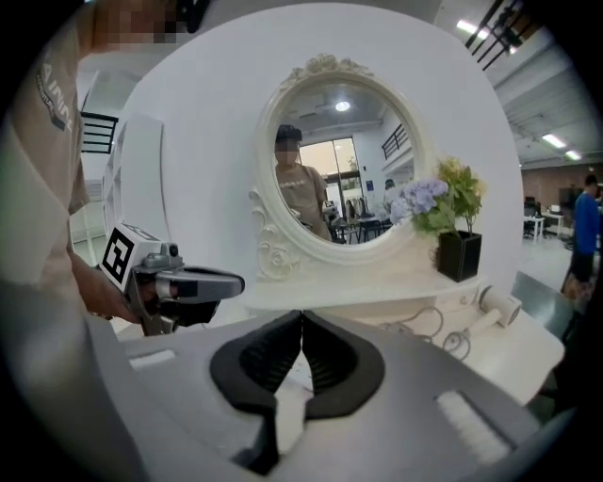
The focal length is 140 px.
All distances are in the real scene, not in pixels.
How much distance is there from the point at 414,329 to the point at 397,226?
0.904 ft

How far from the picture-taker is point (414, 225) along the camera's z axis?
1.129 feet

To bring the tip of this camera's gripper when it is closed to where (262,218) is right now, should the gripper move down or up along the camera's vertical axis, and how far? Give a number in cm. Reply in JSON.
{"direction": "up", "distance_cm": 12.1}

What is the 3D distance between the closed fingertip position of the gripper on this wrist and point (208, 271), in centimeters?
15.6

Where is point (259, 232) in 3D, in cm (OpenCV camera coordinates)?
(-14.1, -2.6, 46.5)

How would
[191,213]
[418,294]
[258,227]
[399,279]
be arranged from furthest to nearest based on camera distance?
1. [191,213]
2. [258,227]
3. [399,279]
4. [418,294]

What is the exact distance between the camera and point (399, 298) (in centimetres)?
29.4

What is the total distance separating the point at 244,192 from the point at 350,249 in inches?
16.51

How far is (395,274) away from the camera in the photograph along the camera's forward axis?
0.396 m

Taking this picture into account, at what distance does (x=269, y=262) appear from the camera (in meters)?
0.473

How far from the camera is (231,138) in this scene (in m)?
0.465

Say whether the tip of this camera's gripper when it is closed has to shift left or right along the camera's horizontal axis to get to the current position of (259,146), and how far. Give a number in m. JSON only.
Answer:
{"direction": "left", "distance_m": 0.129}

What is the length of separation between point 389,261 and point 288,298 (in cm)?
32.2

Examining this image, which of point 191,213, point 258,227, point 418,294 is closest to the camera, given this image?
point 418,294

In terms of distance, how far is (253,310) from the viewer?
0.387 meters

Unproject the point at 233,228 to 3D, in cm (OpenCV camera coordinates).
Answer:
(-27.7, -4.7, 54.2)

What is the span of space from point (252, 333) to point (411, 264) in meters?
0.484

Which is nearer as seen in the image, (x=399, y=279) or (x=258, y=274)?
(x=399, y=279)

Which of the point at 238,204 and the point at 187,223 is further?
the point at 187,223

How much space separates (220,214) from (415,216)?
0.689m

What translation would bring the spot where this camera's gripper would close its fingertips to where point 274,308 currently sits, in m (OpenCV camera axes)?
(-0.067, 0.134, 0.258)

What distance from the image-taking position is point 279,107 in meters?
0.363

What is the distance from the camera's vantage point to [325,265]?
439mm

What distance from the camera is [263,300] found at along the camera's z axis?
396 mm

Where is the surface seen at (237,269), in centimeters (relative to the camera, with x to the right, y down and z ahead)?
(-27.5, 12.9, 57.8)

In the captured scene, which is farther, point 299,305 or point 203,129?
point 203,129

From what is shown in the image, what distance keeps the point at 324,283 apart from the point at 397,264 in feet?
0.774
